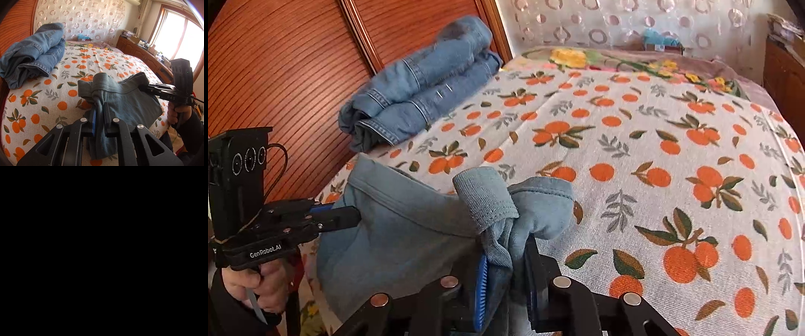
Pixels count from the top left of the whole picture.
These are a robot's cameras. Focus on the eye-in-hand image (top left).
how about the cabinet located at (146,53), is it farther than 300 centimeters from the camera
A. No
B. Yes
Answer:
A
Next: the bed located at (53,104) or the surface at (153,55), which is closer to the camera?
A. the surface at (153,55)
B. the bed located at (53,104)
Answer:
B
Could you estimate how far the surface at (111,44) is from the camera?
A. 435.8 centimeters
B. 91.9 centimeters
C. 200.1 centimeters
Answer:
C
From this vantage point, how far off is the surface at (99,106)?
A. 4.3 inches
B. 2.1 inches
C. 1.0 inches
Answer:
A
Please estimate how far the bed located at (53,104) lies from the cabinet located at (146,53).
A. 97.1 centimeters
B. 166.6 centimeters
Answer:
B
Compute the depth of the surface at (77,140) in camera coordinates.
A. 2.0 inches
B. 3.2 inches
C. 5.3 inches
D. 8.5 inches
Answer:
A
